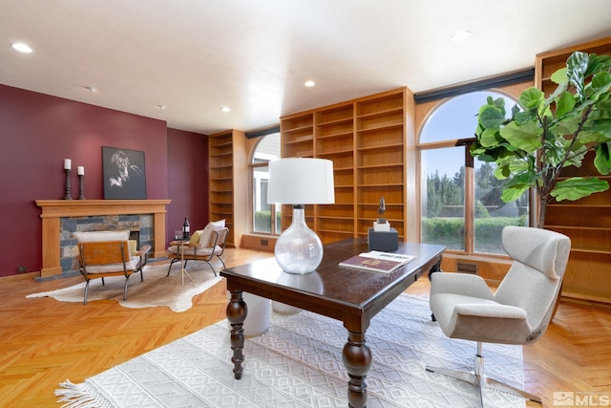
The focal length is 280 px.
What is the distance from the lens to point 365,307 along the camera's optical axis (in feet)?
3.83

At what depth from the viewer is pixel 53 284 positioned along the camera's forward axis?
3.68 m

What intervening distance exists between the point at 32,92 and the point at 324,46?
14.2 feet

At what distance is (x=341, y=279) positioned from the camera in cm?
152

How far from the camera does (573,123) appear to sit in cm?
228

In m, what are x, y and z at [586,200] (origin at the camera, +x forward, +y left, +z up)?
(2.95, -3.00, 0.04)

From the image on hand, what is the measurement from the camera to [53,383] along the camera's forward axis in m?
1.68

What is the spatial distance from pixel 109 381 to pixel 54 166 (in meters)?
4.06

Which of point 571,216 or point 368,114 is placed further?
point 368,114

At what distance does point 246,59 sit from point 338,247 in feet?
7.73

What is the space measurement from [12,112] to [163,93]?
2040 millimetres

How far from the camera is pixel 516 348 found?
6.68ft

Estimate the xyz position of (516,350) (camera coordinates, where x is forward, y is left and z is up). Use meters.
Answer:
(2.02, -1.54, -1.07)

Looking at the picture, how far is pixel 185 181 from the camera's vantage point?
6406 millimetres

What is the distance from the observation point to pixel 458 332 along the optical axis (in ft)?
4.68

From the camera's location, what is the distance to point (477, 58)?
10.3 feet

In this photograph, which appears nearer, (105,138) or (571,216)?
(571,216)

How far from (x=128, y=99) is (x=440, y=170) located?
498cm

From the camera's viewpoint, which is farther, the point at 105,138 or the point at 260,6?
the point at 105,138

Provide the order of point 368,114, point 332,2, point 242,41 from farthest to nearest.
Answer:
point 368,114 → point 242,41 → point 332,2

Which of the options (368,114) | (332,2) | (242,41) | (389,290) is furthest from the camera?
(368,114)

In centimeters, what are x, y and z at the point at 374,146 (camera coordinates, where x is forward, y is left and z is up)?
(436, -109, 90)

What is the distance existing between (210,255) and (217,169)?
139 inches
